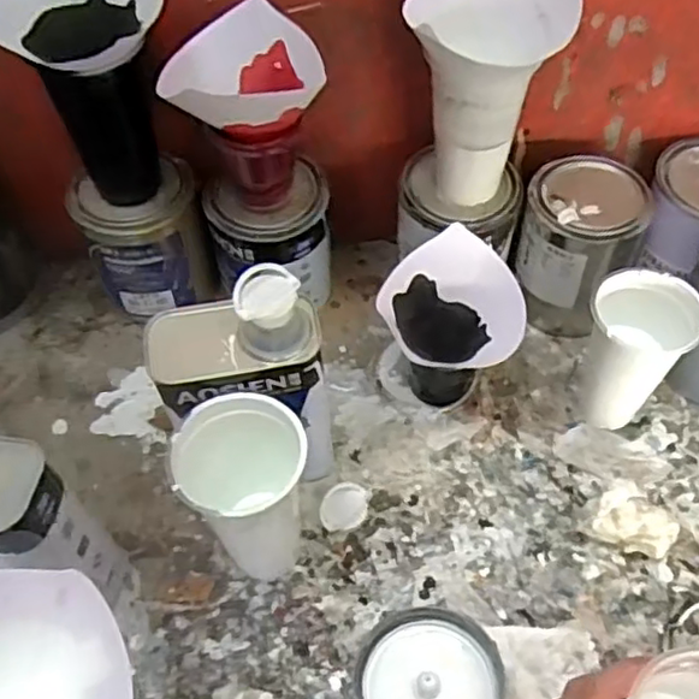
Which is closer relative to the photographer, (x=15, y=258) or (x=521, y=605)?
(x=521, y=605)

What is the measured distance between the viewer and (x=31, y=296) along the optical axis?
2.558 feet

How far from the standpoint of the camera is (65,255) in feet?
2.605

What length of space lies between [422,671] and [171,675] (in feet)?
0.611

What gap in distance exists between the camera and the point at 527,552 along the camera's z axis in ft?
1.952

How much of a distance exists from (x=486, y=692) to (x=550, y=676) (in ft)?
0.179

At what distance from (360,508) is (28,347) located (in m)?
0.364

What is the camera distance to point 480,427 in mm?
665

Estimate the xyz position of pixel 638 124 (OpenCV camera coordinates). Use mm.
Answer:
(263, -205, 682)

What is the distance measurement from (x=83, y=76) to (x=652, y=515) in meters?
0.526

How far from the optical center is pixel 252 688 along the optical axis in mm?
542

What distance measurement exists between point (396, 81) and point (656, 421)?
1.224 ft

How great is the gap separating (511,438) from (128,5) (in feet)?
1.498

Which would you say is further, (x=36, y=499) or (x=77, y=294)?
(x=77, y=294)

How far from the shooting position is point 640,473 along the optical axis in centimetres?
63.5

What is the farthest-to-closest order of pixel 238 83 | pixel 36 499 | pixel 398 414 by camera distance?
pixel 398 414, pixel 238 83, pixel 36 499

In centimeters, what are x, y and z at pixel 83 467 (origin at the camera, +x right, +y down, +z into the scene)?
(-23.3, 10.4, 67.0)

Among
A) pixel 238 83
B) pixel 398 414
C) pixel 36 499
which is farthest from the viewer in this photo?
pixel 398 414

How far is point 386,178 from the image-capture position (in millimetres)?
713

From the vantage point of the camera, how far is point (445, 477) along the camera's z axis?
2.100ft

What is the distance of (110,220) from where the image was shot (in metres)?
0.642

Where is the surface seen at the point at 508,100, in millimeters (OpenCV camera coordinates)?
(117, -183, 555)
